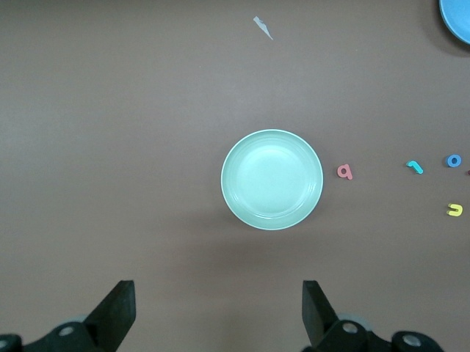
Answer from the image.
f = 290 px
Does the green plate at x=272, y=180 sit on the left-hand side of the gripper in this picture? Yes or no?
No.
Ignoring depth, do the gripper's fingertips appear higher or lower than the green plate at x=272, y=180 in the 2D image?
Lower.
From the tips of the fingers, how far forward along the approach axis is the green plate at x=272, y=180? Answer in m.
0.407 m.
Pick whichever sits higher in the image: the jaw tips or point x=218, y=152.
Point x=218, y=152.
